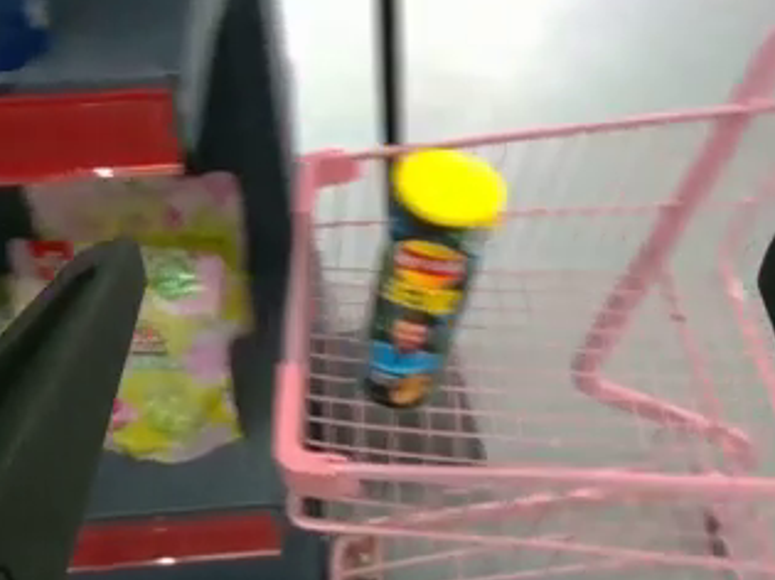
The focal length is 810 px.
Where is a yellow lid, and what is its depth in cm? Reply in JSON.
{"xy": [451, 190], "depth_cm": 50.4}
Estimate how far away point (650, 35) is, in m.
2.18
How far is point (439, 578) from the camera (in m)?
1.12
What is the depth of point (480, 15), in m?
2.23
